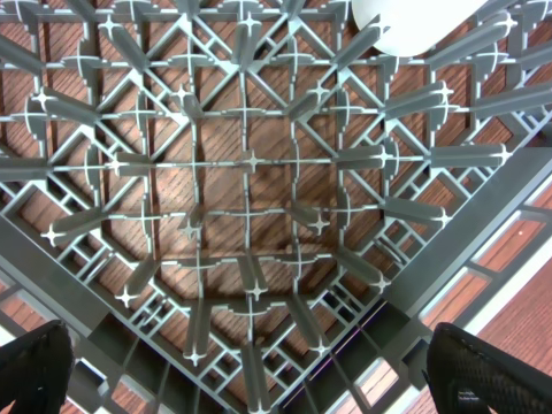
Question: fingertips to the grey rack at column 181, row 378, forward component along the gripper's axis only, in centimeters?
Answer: 13.9 centimeters

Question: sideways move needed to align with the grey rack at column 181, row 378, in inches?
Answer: left: 2.1 inches

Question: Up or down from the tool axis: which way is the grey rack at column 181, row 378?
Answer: down

